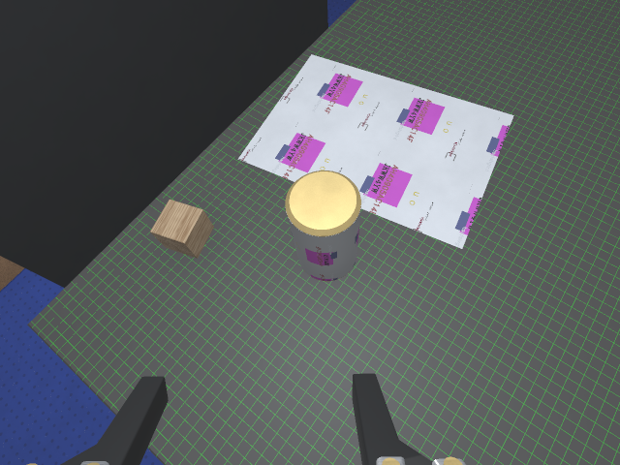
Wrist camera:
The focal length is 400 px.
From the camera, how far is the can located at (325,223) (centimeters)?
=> 33.1
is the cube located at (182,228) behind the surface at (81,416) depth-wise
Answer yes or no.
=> No.
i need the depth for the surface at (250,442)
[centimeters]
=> 37.3
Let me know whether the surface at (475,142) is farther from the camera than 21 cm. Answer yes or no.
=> Yes.
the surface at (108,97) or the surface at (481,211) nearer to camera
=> surface at (481,211)
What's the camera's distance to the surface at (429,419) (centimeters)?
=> 37.0
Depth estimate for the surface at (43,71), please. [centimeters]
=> 58.8
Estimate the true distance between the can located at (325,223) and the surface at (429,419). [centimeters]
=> 21.1
